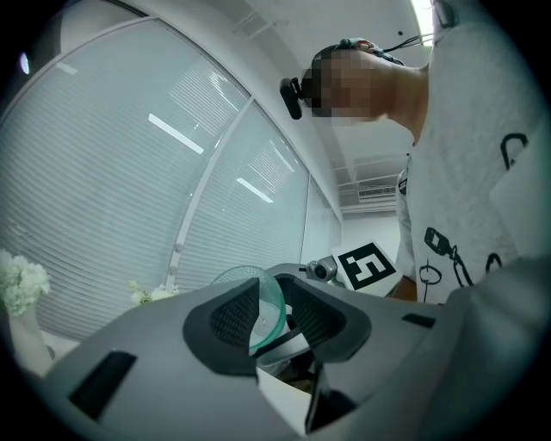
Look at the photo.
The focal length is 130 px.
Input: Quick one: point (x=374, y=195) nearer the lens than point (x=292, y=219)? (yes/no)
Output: no
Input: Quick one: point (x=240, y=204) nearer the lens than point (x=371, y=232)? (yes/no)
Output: yes
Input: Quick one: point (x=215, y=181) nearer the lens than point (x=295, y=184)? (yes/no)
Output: yes
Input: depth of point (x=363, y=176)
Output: approximately 2.72 metres
